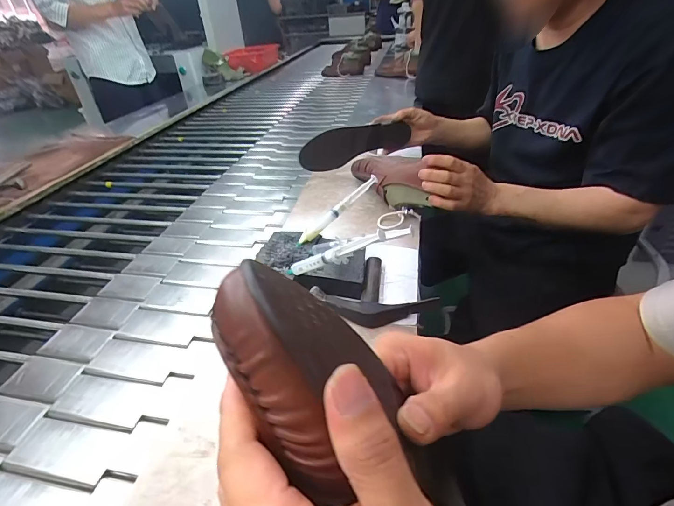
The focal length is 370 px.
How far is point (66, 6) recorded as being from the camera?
1.492 metres

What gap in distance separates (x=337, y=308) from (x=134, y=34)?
77.20 inches

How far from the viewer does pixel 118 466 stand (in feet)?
1.335

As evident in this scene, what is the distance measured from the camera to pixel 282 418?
15.0 centimetres

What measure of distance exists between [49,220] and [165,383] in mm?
659

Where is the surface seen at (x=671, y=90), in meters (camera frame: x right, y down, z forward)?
(0.501, -0.243, 0.557)

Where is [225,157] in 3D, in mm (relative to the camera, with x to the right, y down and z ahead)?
(-350, -300, 1171)

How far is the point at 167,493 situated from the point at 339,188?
607 millimetres

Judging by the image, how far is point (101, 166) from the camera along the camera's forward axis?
1171mm

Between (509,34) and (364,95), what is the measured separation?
3.638ft

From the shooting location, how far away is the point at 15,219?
0.892 m

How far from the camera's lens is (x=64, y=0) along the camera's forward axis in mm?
1540

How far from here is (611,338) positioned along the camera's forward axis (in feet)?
1.154

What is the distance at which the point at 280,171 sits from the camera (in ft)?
3.445

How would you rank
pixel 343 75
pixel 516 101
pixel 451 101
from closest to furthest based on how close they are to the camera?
pixel 516 101, pixel 451 101, pixel 343 75

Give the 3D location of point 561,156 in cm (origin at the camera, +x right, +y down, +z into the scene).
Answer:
(42.3, -18.2, 70.0)

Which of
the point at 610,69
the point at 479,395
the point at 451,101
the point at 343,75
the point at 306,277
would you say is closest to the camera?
the point at 479,395

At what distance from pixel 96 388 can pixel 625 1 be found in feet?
3.301

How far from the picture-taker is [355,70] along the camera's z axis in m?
2.178

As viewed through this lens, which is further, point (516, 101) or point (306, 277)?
point (516, 101)

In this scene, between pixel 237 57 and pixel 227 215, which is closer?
pixel 227 215

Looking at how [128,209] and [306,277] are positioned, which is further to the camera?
[128,209]

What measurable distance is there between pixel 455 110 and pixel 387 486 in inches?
53.65
